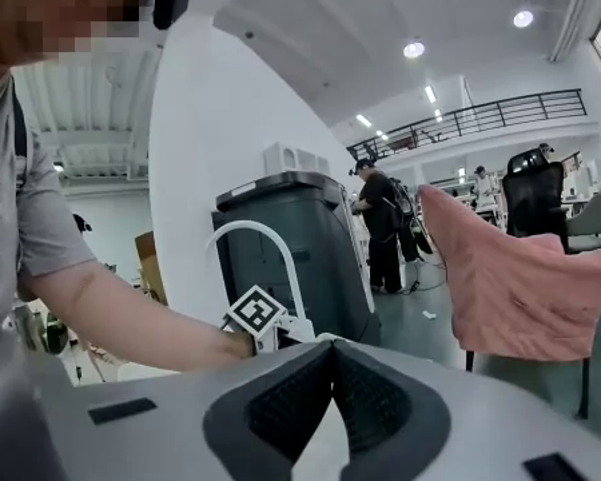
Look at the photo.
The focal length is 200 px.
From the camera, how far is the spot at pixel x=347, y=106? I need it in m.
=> 6.0
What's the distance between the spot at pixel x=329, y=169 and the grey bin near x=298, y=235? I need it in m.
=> 2.6
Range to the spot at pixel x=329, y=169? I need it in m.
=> 3.1
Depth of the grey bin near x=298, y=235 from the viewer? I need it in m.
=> 0.8
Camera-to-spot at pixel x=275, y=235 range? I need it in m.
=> 0.4
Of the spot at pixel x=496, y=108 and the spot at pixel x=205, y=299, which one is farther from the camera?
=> spot at pixel x=496, y=108
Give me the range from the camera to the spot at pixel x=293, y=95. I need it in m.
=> 2.9
